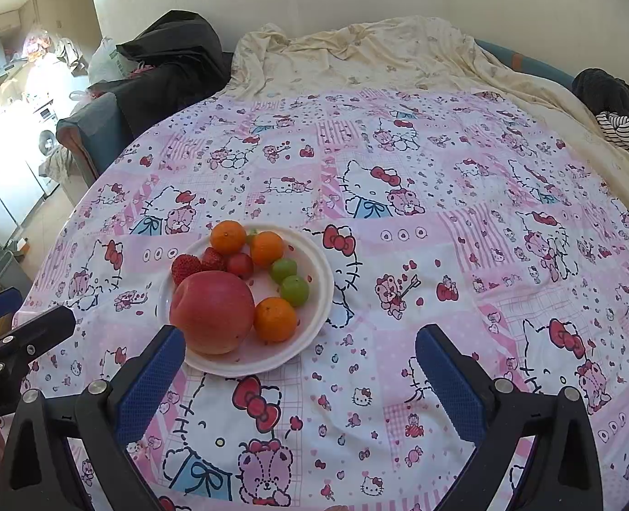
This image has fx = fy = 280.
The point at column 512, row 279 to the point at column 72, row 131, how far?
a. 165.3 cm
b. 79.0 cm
b
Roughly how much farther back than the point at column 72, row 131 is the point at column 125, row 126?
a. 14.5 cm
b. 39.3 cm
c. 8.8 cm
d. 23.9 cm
a
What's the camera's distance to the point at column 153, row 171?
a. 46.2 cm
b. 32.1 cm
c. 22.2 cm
a
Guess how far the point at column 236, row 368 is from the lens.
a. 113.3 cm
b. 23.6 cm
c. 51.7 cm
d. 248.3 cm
b
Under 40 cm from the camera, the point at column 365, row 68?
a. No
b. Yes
a
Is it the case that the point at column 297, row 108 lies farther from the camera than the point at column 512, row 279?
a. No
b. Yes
b
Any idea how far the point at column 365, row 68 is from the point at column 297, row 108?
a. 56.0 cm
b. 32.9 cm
a
